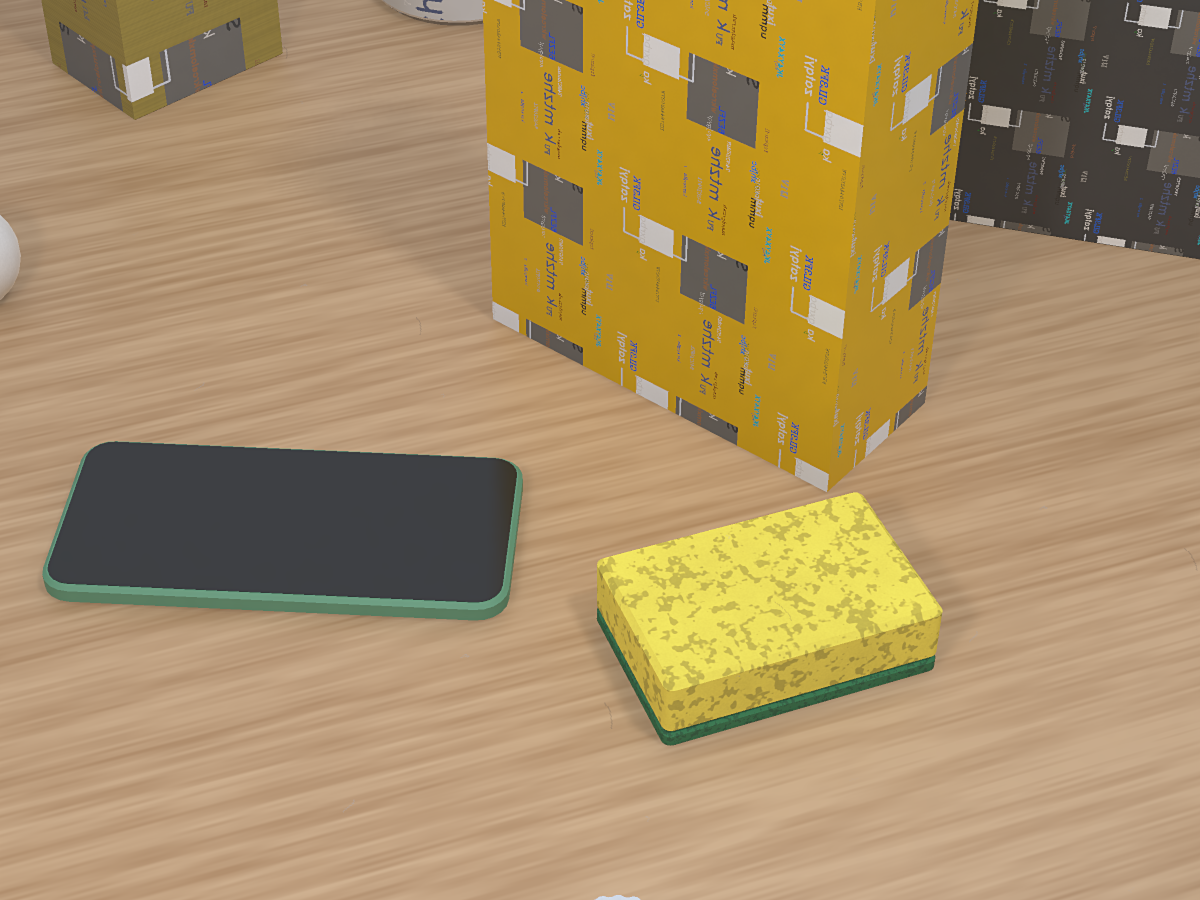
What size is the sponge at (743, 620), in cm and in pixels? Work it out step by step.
Real span ≈ 10.1 cm
Edges: (617, 657), (915, 571)
Apparent span = √((915 - 617)² + (657 - 571)²) = 310 px
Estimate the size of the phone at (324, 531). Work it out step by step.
Real span ≈ 15.8 cm
Edges: (60, 519), (516, 540)
Apparent span = √((516 - 60)² + (540 - 519)²) = 456 px
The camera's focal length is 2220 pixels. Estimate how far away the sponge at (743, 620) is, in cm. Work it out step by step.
Distance = focal length × real span / apparent span = 2220 × 10.1 / 310 = 72.3 cm
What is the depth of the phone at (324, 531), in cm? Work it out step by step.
Distance = focal length × real span / apparent span = 2220 × 15.8 / 456 = 76.9 cm
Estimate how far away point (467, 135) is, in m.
0.967
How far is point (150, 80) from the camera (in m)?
0.968
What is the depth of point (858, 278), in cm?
73.7
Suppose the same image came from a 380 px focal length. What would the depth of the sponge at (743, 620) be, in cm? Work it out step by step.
Distance = focal length × real span / apparent span = 380 × 10.1 / 310 = 12.4 cm
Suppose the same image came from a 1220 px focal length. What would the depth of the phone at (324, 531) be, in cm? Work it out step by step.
Distance = focal length × real span / apparent span = 1220 × 15.8 / 456 = 42.3 cm
